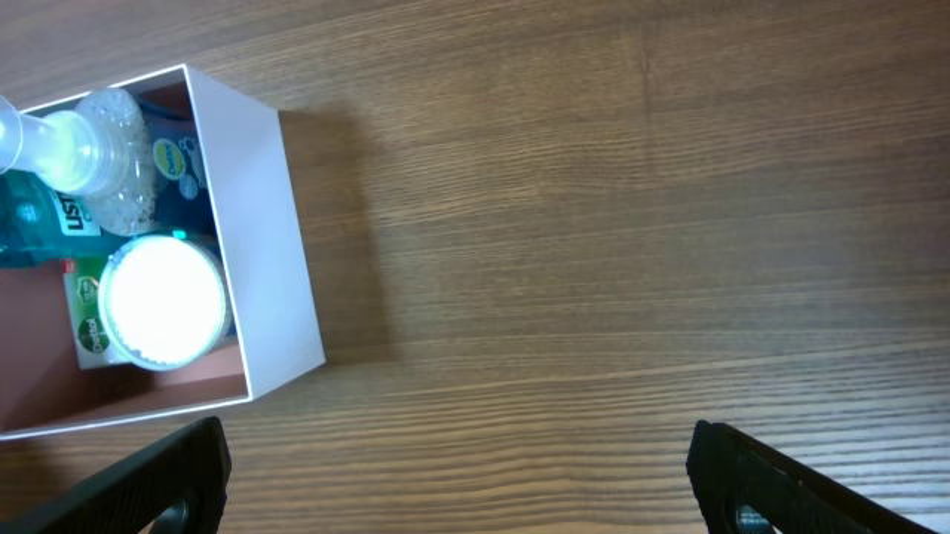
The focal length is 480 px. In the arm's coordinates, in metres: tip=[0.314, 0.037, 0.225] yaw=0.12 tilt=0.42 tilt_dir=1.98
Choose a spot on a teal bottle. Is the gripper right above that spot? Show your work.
Teal bottle: at (51, 230)
Spot straight below the gripper: (516, 306)
Gap right in the picture ≈ -0.250 m
Gap up in the picture ≈ 0.048 m
Picture right, in the arm's axes = (cos(yaw), sin(yaw)) = (cos(0.12), sin(0.12)) = (0.993, 0.120)
Picture up, in the arm's axes = (-sin(yaw), cos(yaw)) = (-0.120, 0.993)
Move = gap right * picture right + gap up * picture up = -0.250 * (0.993, 0.120) + 0.048 * (-0.120, 0.993) = (-0.254, 0.018) m
New position = tip + move = (0.314, 0.037) + (-0.254, 0.018) = (0.060, 0.055) m
Length of the move = sqrt((-0.254)^2 + 0.018^2) = 0.255 m
Lined up (within 0.02 m)? 0.255 >= 0.02, so no
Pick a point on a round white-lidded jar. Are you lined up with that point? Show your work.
Round white-lidded jar: at (164, 288)
Spot straight below the gripper: (516, 306)
Gap right in the picture ≈ -0.205 m
Gap up in the picture ≈ 0.015 m
Picture right, in the arm's axes = (cos(yaw), sin(yaw)) = (cos(0.12), sin(0.12)) = (0.993, 0.120)
Picture up, in the arm's axes = (-sin(yaw), cos(yaw)) = (-0.120, 0.993)
Move = gap right * picture right + gap up * picture up = -0.205 * (0.993, 0.120) + 0.015 * (-0.120, 0.993) = (-0.205, -0.010) m
New position = tip + move = (0.314, 0.037) + (-0.205, -0.010) = (0.109, 0.027) m
Length of the move = sqrt((-0.205)^2 + (-0.010)^2) = 0.205 m
Lined up (within 0.02 m)? 0.205 >= 0.02, so no
